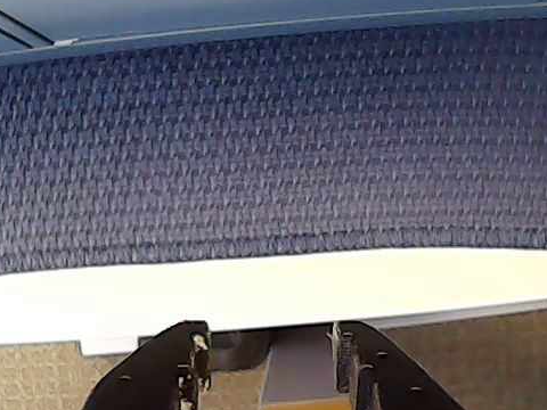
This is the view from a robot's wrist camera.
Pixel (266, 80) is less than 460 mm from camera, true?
yes

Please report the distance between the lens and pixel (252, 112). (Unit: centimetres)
about 27.1 cm

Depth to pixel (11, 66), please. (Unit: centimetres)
about 27.2 cm

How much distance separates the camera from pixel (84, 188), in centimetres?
about 27.5 cm

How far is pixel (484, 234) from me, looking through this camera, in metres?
about 0.277 m

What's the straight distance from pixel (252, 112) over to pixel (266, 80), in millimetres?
about 13 mm

